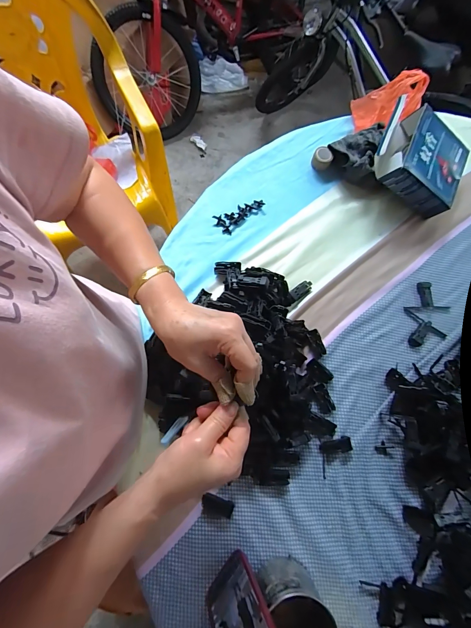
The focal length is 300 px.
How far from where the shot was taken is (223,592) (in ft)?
1.314

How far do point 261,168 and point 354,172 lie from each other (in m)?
0.181

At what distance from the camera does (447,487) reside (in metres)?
0.443

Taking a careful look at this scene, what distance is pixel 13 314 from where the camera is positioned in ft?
0.571

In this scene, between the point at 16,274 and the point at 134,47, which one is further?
the point at 134,47

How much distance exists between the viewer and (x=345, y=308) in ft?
1.756

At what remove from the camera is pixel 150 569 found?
0.429 metres

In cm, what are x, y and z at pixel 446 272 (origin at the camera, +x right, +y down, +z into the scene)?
(40.2, -8.0, 57.0)

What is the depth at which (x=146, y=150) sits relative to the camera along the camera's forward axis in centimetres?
98.0

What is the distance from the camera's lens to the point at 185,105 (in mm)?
1580

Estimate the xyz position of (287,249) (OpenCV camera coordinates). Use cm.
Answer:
(9.6, -12.0, 55.4)

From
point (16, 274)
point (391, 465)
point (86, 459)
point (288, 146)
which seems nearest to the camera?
point (16, 274)

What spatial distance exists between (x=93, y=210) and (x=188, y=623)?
55.1cm

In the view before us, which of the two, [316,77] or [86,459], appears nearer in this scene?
[86,459]

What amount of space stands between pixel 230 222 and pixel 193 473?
1.441 feet

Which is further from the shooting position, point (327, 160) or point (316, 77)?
point (316, 77)

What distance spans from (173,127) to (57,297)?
5.682 ft

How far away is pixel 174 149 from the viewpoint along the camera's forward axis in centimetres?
168.3

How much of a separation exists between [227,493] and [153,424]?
15.4 centimetres

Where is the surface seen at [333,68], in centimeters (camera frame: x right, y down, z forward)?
(61.8, -154.5, 187.8)

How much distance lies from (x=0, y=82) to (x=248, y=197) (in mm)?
431

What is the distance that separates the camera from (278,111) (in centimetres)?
175.4

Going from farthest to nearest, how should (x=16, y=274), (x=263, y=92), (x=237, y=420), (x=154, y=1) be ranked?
(x=263, y=92)
(x=154, y=1)
(x=237, y=420)
(x=16, y=274)
